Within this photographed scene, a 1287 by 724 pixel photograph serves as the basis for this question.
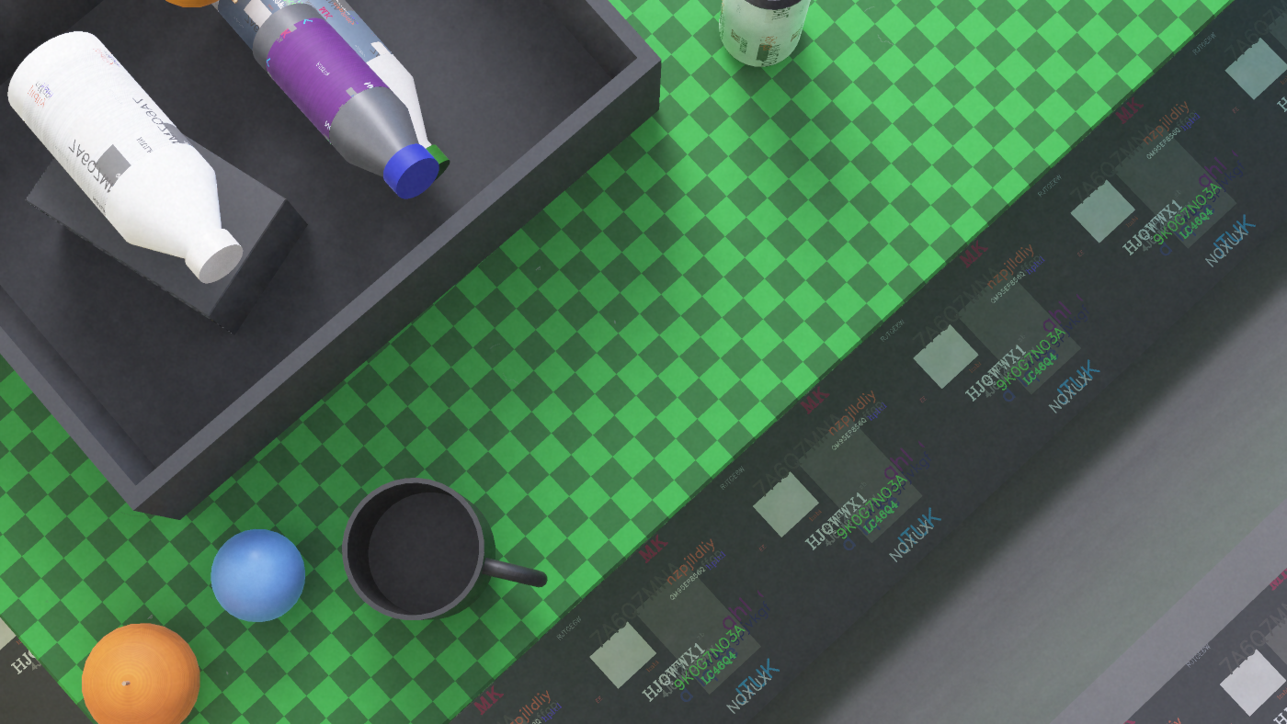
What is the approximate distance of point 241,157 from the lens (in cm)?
130.6

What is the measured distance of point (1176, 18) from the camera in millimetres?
1323

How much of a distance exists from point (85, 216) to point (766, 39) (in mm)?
424

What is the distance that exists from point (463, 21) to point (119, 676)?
0.463 m

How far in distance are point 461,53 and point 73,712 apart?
874 millimetres

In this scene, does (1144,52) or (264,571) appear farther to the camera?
(1144,52)

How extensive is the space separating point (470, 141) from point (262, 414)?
0.760 feet

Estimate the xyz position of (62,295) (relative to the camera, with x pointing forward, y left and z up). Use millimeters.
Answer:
(1295, 369, 42)

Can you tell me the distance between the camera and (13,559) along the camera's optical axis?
1.277 metres

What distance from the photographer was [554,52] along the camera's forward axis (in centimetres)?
131.5

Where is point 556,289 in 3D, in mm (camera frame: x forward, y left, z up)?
(1299, 55, 46)

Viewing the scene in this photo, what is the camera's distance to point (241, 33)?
1273 millimetres

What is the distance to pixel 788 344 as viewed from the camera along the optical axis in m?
1.296

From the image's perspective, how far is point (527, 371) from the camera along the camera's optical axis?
1293 millimetres

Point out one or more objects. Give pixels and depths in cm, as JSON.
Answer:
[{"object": "bottle", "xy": [123, 152], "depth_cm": 114.4}, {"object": "ball", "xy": [257, 575], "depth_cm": 122.0}]

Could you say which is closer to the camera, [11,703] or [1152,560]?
[1152,560]

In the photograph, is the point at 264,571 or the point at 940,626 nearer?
the point at 264,571

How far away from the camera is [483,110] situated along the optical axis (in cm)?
131.0
